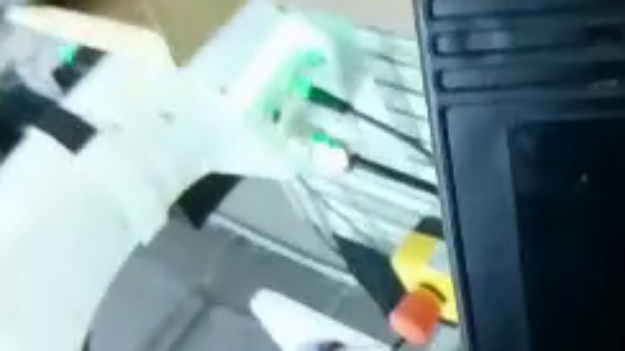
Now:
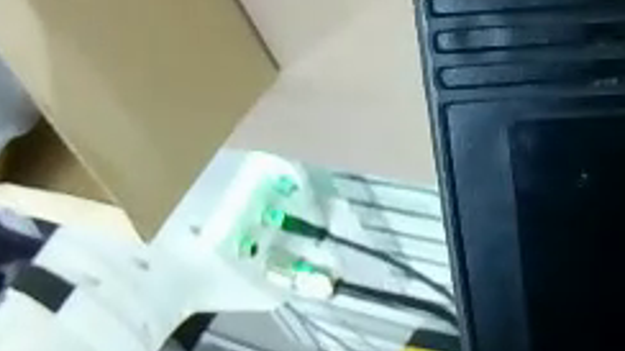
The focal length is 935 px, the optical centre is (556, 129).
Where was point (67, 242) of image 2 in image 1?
[97, 84]
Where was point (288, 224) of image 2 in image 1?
[312, 95]
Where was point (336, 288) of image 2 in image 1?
[352, 162]
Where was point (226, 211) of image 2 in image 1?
[253, 78]
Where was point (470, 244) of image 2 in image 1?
on the gripper
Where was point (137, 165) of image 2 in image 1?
out of view
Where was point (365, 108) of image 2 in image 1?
out of view
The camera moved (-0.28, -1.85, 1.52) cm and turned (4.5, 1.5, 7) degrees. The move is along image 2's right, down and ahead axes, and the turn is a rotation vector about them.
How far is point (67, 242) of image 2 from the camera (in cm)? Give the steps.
Match in image 1: (97, 84)
Lens distortion: too large to triangulate
Depth by eye ≈ 57.9 cm
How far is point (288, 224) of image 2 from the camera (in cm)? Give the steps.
Match in image 1: (312, 95)
Lens distortion: too large to triangulate
Depth by eye ≈ 67.0 cm
